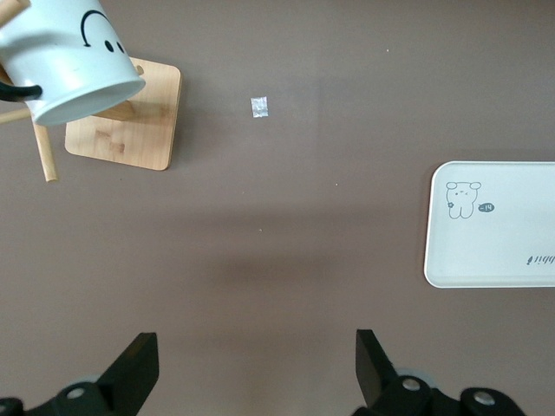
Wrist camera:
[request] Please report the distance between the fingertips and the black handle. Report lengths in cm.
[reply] 22.2
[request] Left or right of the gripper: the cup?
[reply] left
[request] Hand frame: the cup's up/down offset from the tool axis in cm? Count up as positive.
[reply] 16.3
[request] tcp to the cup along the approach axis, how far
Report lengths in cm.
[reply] 8.4
